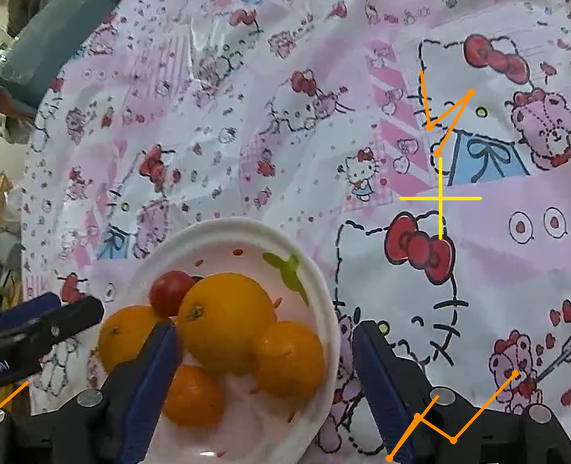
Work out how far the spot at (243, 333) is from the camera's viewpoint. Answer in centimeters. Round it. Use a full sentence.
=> From the lens, the spot at (243, 333) is about 19 centimeters away.
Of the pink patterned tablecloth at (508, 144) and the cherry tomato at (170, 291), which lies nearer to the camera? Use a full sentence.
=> In the comparison between the pink patterned tablecloth at (508, 144) and the cherry tomato at (170, 291), the closer to the camera is the pink patterned tablecloth.
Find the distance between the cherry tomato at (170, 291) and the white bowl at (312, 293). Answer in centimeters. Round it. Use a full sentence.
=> The distance from the cherry tomato at (170, 291) to the white bowl at (312, 293) is 10 centimeters.
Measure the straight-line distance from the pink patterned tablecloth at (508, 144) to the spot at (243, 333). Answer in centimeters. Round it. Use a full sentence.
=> Going straight from the pink patterned tablecloth at (508, 144) to the spot at (243, 333) covers 19 centimeters.
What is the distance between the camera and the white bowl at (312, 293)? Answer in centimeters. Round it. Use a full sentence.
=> The white bowl at (312, 293) appears at a camera distance of 21 centimeters.
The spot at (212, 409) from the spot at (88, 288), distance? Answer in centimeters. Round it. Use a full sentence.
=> The spot at (212, 409) and the spot at (88, 288) sit about 19 centimeters from each other.
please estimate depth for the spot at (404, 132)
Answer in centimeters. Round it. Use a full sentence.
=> From the viewpoint of this photo, the spot at (404, 132) is 22 centimeters away.
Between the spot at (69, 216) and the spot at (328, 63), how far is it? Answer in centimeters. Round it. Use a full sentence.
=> The estimated distance from the spot at (69, 216) to the spot at (328, 63) is 33 centimeters.
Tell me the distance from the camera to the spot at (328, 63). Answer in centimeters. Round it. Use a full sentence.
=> Looking through the camera, the spot at (328, 63) is about 27 centimeters away.
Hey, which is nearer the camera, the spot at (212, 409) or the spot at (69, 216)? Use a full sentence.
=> For the spot at (212, 409) versus the spot at (69, 216), closer to the camera is the spot at (212, 409).
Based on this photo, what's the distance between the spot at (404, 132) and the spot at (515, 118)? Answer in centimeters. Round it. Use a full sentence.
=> distance from the spot at (404, 132) to the spot at (515, 118) is roughly 8 centimeters
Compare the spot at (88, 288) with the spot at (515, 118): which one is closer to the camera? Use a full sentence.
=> Of the spot at (88, 288) and the spot at (515, 118), the one in front from the camera's view is the spot at (515, 118).
